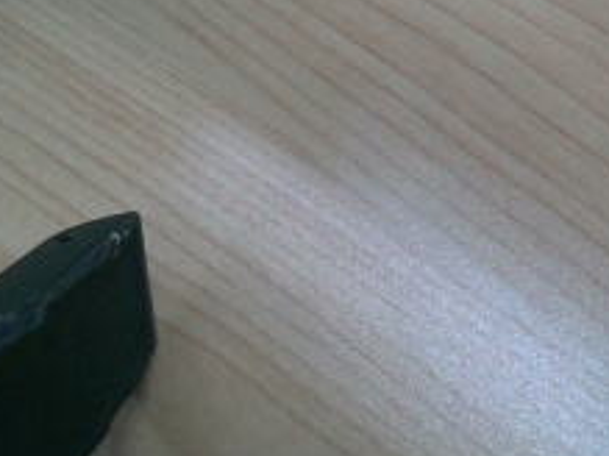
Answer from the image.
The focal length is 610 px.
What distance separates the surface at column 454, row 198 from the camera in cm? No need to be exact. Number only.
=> 11
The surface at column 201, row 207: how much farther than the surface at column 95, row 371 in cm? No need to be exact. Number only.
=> 4
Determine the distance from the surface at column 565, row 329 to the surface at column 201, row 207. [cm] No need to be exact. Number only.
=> 7
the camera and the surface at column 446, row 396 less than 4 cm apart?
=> no
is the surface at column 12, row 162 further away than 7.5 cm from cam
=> yes
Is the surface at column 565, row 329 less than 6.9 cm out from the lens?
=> no
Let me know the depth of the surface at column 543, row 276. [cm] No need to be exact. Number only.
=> 10
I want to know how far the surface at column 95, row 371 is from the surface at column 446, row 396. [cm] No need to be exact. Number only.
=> 5
